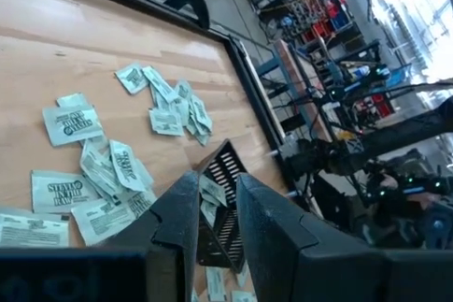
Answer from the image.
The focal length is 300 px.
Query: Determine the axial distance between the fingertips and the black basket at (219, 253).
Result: 0.168 metres
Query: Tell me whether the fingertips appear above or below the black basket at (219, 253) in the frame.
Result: above
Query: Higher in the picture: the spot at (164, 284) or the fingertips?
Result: the fingertips
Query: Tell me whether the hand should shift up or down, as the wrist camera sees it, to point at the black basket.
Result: down
